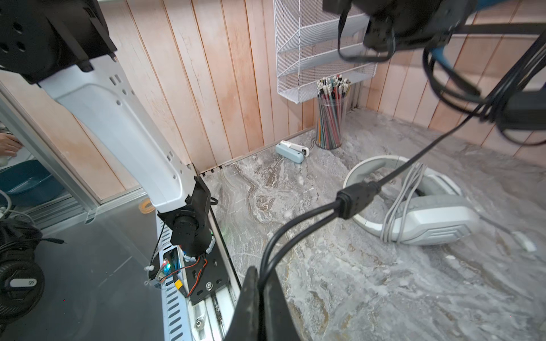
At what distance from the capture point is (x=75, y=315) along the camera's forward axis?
0.338 meters

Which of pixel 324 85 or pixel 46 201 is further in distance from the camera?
pixel 46 201

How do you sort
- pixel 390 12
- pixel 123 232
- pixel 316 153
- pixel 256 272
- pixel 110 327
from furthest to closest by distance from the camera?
pixel 316 153, pixel 123 232, pixel 110 327, pixel 390 12, pixel 256 272

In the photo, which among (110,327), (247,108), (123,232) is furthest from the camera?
(247,108)

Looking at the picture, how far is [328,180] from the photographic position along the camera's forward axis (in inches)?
19.73

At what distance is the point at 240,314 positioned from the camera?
0.061 meters

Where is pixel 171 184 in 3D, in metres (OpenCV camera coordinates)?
(-0.125, 0.023, 0.273)

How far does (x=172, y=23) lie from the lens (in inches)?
18.58

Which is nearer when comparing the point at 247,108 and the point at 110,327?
the point at 110,327

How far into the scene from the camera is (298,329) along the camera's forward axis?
279mm

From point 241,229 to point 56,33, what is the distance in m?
0.381

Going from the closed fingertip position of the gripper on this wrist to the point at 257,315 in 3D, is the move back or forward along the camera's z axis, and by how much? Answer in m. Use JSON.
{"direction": "back", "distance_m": 0.031}

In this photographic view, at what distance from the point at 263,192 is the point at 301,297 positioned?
0.795 feet

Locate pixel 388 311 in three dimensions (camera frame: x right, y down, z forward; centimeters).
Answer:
(19.0, 19.9, 28.0)

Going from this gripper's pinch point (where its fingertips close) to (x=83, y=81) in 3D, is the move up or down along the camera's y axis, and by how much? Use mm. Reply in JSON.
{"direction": "up", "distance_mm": 131}

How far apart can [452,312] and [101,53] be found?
54.6 cm

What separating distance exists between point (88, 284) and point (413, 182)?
64.5cm

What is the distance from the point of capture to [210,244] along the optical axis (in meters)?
0.387

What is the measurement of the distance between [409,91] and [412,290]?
0.627 meters

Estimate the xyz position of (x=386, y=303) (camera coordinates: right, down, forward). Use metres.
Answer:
(0.193, 0.193, 0.288)

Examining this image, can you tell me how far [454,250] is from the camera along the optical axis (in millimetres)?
330

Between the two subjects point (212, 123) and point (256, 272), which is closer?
point (256, 272)

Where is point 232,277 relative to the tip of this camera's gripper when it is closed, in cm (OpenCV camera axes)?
(-4.9, 14.0, 25.7)

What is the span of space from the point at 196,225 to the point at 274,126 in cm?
51.7

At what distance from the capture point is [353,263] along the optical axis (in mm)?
337

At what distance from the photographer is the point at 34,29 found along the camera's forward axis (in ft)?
0.524

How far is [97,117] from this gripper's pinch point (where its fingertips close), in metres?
0.238
